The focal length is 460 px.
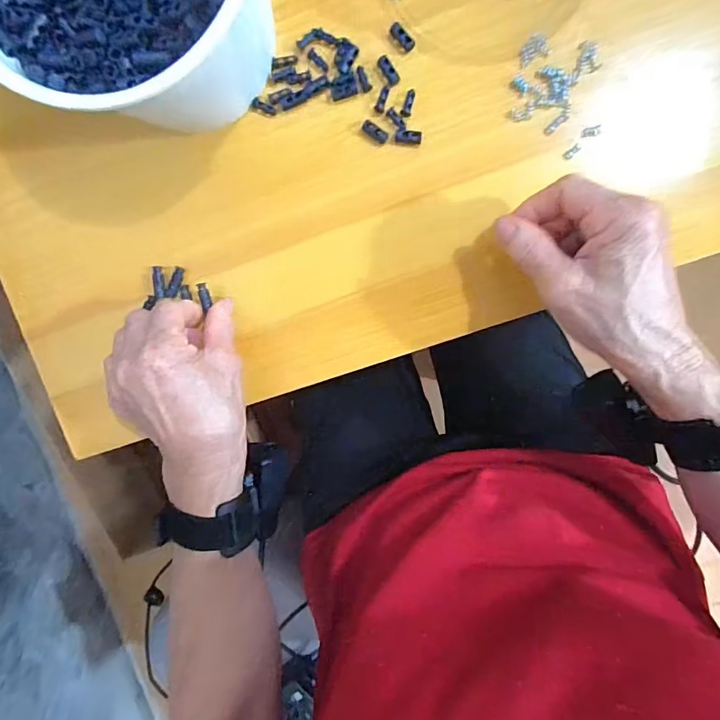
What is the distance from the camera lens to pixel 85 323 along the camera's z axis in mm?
372

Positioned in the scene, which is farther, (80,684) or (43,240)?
(80,684)

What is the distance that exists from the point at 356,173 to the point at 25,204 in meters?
0.251

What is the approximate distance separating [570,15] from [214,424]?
0.351 metres

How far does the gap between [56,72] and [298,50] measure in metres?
0.152

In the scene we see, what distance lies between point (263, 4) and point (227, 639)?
0.405 metres

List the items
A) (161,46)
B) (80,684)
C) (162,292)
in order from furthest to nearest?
(80,684) → (162,292) → (161,46)

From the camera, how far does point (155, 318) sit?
11.52 inches

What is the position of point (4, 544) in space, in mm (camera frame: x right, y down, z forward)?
(-638, 331, 833)

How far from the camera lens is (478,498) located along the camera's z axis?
35.1 centimetres

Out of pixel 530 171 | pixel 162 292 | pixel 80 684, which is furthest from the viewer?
pixel 80 684

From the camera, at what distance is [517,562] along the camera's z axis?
0.306 meters

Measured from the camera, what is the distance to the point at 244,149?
1.084 ft

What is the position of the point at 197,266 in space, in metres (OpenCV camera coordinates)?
(-0.121, -0.070, 0.346)

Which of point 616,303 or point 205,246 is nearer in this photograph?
point 616,303

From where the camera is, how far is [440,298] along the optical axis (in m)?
0.334

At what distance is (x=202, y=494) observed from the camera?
0.289 m

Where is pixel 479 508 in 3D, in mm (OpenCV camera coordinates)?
(88, 110, 344)

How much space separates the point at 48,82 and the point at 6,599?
35.61 inches

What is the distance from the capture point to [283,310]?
1.134ft

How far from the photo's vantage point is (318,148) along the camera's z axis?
1.071ft

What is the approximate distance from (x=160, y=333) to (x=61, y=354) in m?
0.158
